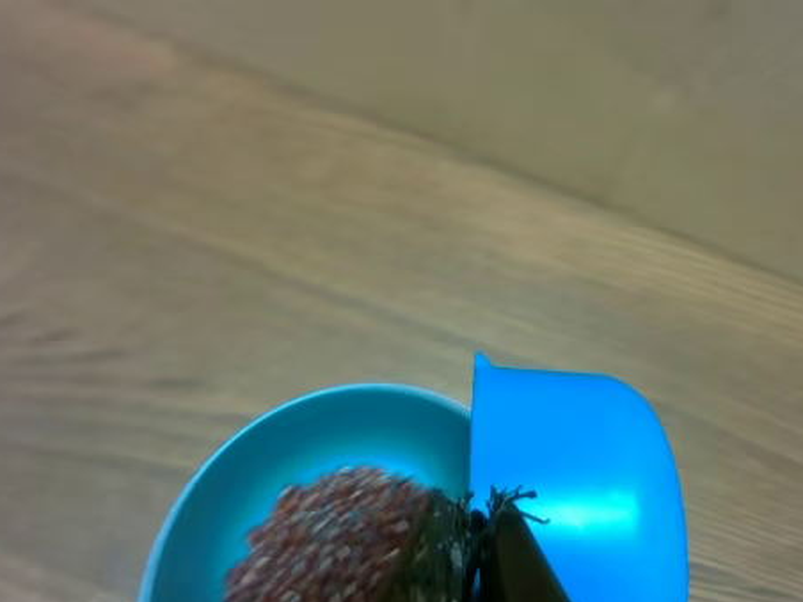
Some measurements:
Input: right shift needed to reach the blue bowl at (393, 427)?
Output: No.
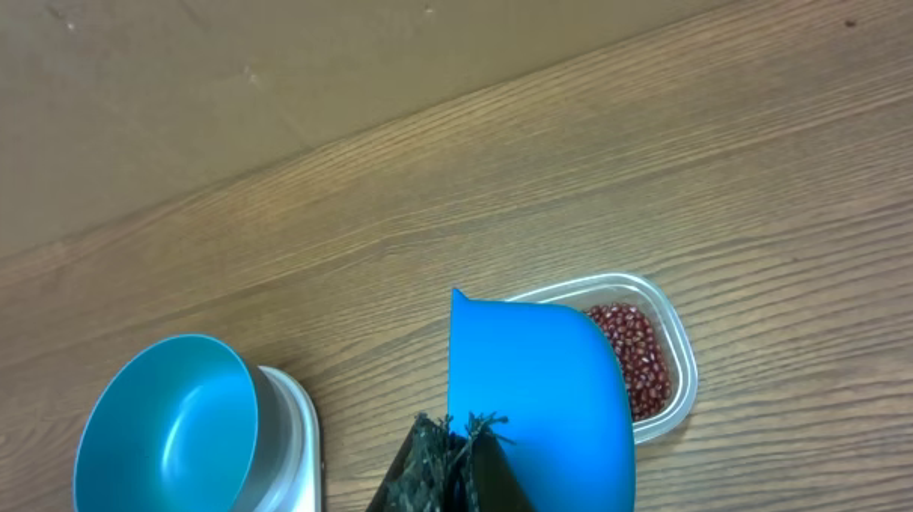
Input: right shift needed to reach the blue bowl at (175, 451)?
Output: No.
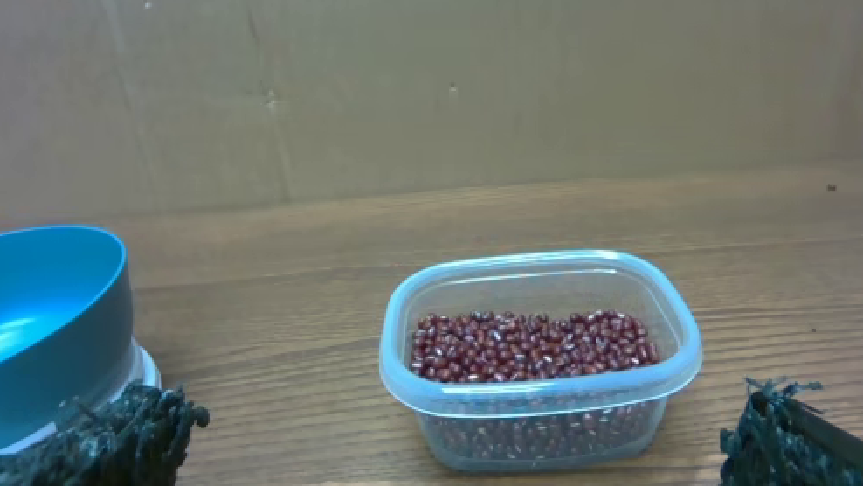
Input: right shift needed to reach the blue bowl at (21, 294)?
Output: No.
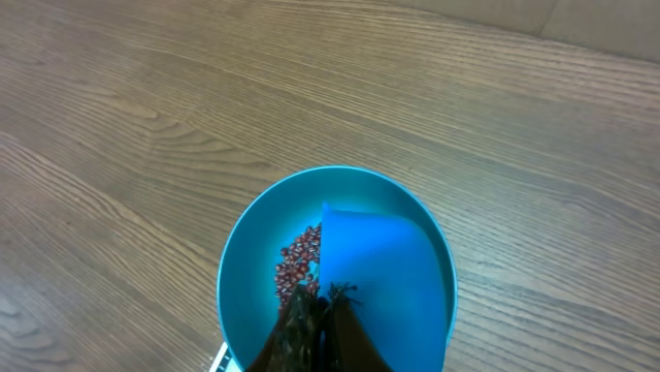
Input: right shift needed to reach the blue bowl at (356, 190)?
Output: Yes.
